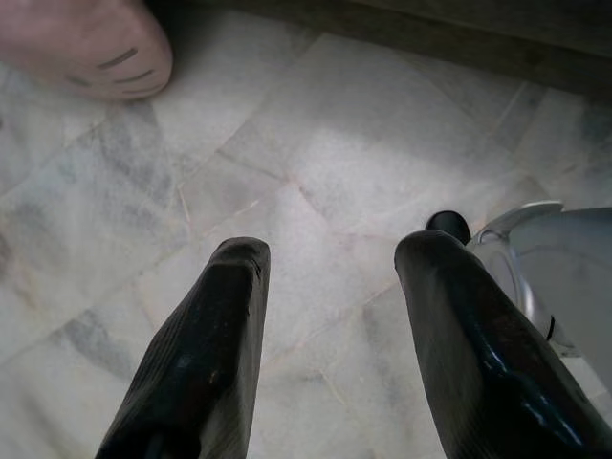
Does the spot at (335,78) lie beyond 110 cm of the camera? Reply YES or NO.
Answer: NO.
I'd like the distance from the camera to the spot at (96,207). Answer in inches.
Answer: 30.1 in.
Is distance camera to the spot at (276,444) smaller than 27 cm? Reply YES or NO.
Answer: NO.
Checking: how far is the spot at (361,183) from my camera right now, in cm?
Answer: 62.8 cm.
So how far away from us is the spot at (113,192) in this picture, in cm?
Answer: 75.3 cm.
